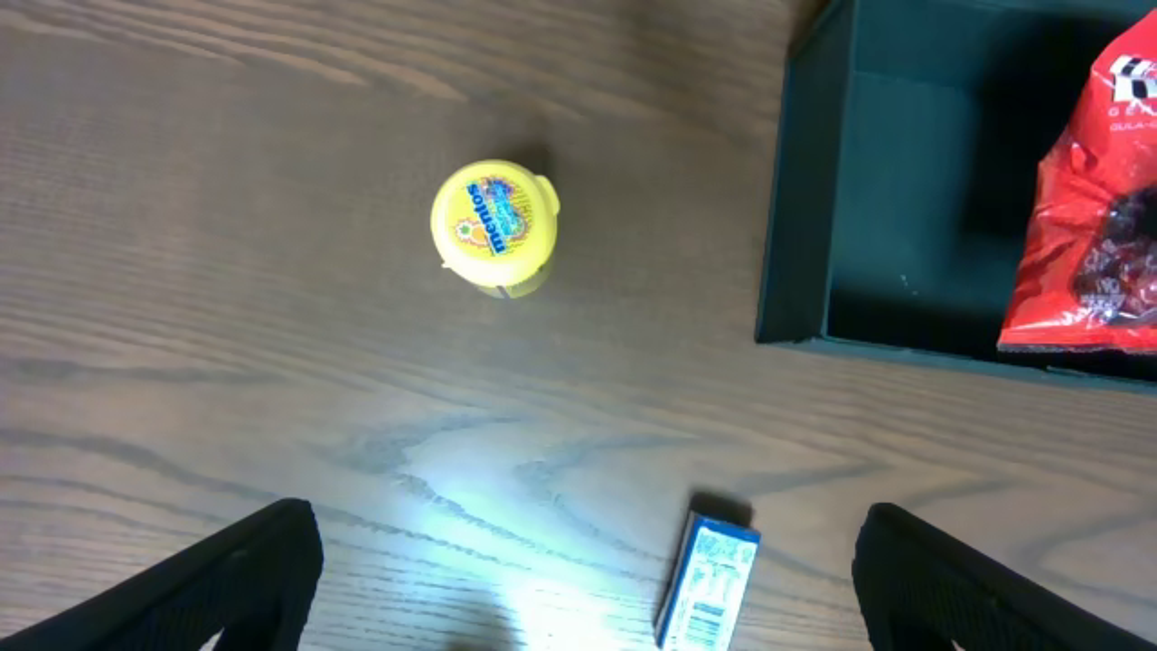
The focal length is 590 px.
Prompt: To get the yellow round-lidded tub at (496, 205) over to the snack bag at (1081, 308), would it have to go right or left in the image?
Response: Right.

Prompt: The yellow round-lidded tub at (496, 205) won't move. To reach it, does the snack bag at (1081, 308) go up or down in the image?
Response: Up.

Prompt: Does the yellow round-lidded tub at (496, 205) measure over 0.024 meters across? True or false?
Response: True.

